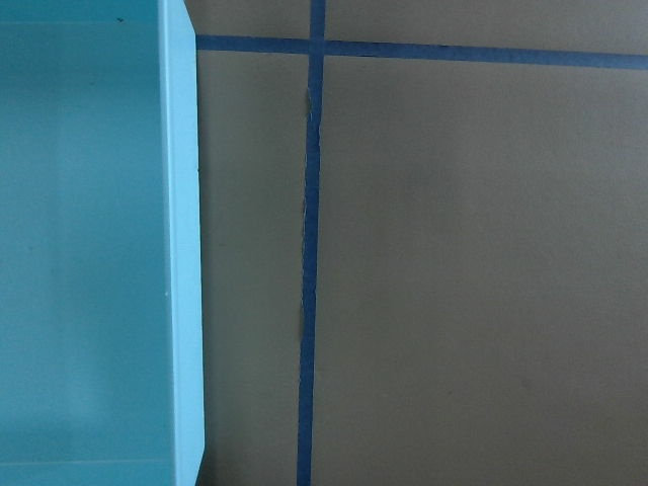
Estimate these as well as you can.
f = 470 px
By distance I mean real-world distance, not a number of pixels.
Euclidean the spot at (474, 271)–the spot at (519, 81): 141 mm.
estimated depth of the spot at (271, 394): 338 mm.
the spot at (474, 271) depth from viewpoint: 342 mm.
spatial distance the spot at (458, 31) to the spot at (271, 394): 292 mm.
